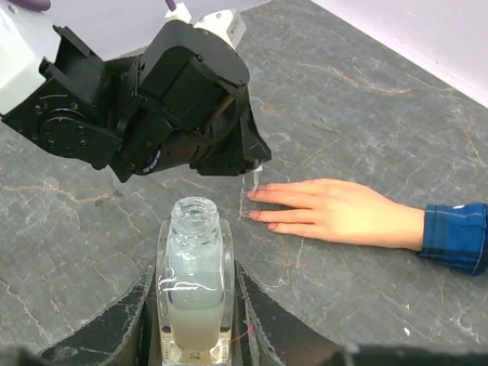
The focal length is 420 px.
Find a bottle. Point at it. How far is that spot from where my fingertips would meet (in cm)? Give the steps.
Where the fingertips would meet: pixel (198, 272), depth ≈ 14.9 cm
Bottle: pixel (195, 271), depth ≈ 11.3 cm
Forward = object depth - fingertip depth = 11.3 - 14.9 = -3.6 cm
Right of the fingertips ≈ 0.0 cm
Down from the fingertips ≈ -0.5 cm
Distance = sqrt(forward^2 + right^2 + down^2) = sqrt((-3.6)^2 + 0.0^2 + (-0.5)^2) = 3.6 cm
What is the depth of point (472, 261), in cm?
41.5
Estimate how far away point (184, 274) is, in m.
0.113
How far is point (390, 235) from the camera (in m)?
0.441
